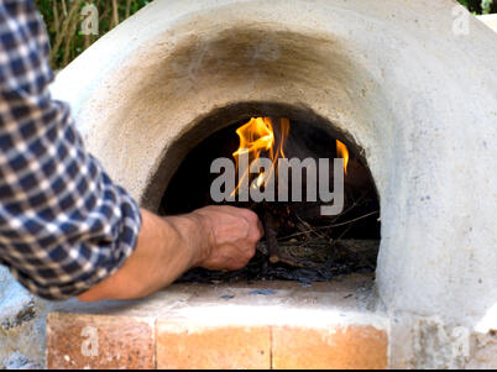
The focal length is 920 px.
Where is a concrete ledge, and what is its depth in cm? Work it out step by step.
Position in the image: (225, 329)
Endpoints: (47, 334), (388, 324)
Apparent size = sqrt((388 - 47)**2 + (334 - 324)**2) = 341 px
Real size ~ 63.8 cm
Depth = focal length * real size / apparent size = 920 * 63.8 / 341 = 172.1 cm
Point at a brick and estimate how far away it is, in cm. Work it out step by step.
Position in the image: (212, 346)
Endpoints: (157, 344), (270, 349)
Apparent size = sqrt((270 - 157)**2 + (349 - 344)**2) = 113 px
Real size ~ 20.9 cm
Depth = focal length * real size / apparent size = 920 * 20.9 / 113 = 170.2 cm
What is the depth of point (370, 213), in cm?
236.8
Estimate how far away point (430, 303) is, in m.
1.656
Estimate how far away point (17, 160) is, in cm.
134.4
